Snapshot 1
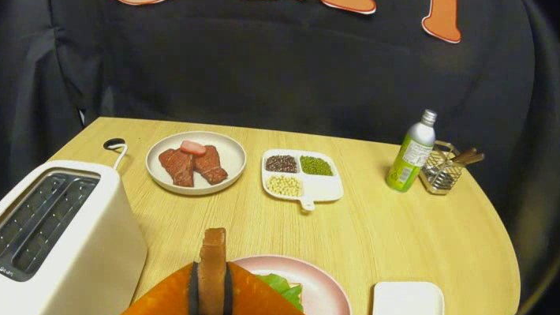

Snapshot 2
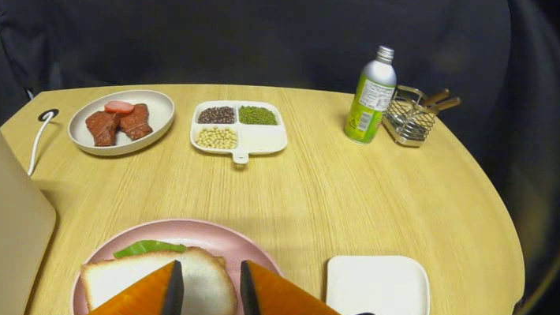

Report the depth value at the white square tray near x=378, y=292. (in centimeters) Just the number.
23.6
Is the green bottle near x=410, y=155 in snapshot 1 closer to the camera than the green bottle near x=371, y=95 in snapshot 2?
no
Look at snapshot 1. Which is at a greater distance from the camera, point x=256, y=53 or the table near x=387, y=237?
point x=256, y=53
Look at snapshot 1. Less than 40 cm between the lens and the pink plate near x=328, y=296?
yes
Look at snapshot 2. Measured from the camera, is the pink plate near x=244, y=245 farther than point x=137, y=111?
no
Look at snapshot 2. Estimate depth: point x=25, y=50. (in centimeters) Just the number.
47.2
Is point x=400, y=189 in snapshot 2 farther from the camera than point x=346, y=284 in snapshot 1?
yes
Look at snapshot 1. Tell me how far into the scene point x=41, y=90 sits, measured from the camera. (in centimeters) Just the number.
54.9
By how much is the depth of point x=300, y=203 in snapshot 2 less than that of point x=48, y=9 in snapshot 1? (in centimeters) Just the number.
10.8
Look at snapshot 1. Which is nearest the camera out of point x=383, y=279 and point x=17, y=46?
point x=383, y=279
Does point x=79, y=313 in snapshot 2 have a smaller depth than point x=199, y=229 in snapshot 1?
yes
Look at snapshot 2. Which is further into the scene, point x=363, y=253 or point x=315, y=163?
point x=315, y=163
